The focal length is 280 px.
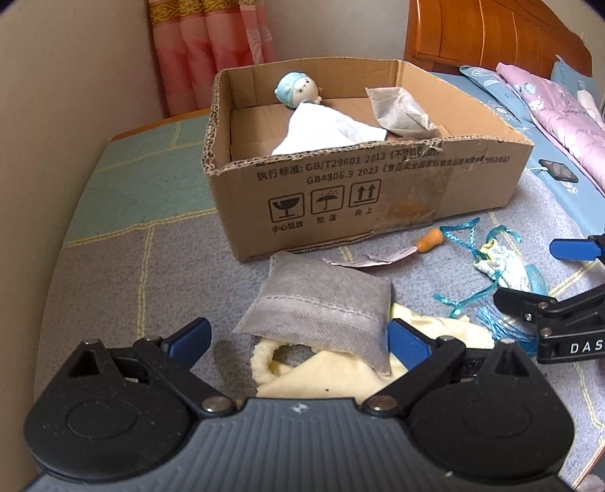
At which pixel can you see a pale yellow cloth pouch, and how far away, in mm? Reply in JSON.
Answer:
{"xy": [340, 375], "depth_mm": 119}

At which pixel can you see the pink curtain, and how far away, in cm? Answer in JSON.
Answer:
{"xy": [204, 48], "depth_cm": 54.4}

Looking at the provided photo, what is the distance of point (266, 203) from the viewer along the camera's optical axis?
151 millimetres

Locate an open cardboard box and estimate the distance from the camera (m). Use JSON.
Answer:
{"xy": [379, 197], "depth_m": 0.169}

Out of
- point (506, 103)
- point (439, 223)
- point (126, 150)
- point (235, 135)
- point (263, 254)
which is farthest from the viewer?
point (506, 103)

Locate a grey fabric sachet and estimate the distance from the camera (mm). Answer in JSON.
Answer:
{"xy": [321, 305], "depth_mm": 143}

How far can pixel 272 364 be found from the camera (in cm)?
14.1

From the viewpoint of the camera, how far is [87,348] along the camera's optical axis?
0.073 meters

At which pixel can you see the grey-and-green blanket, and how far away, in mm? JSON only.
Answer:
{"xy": [113, 273], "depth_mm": 186}

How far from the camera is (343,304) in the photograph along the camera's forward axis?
0.142 metres

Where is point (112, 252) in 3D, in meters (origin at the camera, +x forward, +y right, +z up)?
(0.199, -0.156, 0.002)

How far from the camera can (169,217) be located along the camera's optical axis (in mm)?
220

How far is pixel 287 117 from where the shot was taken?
0.299m

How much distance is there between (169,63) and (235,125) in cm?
49.4

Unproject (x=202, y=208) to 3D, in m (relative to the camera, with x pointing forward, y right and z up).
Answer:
(0.225, -0.080, 0.039)

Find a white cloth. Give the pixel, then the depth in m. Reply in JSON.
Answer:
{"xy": [321, 131], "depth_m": 0.221}

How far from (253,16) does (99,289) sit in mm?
761

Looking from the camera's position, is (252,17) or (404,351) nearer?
(404,351)

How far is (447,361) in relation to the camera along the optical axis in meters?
0.074

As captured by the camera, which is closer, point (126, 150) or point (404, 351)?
point (404, 351)

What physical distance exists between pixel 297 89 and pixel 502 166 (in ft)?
0.752

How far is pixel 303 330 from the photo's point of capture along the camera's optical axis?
0.438 ft

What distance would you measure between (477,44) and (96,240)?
4.674ft
